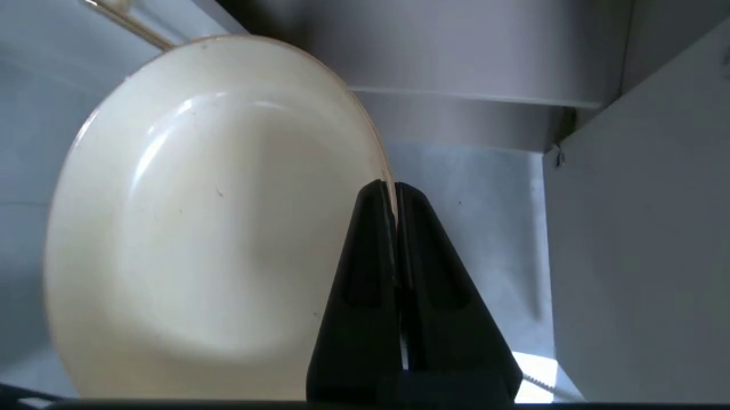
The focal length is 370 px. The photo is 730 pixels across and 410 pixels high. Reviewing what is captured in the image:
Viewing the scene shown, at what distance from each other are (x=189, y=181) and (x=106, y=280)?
5.2cm

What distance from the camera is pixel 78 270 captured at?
0.147m

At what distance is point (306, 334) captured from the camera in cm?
15.1

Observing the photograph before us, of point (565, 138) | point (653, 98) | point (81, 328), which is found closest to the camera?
point (81, 328)

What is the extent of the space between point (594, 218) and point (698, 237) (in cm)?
21.1

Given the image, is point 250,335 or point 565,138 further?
point 565,138

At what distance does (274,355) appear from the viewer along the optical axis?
0.149 meters

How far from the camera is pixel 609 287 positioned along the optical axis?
1.512 feet

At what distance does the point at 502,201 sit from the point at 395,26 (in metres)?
0.502

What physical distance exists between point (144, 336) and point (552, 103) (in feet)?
1.616

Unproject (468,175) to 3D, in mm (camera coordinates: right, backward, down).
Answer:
(249, -884, -62)

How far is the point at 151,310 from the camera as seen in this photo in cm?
15.6

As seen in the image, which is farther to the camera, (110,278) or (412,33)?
(412,33)

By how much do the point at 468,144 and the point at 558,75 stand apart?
1.017 ft

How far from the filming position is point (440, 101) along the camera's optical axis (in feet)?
2.546

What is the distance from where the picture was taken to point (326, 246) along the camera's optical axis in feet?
0.501

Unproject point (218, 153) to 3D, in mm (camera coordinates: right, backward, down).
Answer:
(-64, -166, -22)

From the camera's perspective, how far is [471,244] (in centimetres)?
87.4

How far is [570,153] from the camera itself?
0.574 meters

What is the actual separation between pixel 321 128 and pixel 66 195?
0.103 metres

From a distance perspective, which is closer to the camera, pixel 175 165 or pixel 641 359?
pixel 175 165

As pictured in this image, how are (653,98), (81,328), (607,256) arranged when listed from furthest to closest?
(607,256), (653,98), (81,328)

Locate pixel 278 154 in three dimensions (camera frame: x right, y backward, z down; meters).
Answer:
(-0.036, -0.160, -0.021)
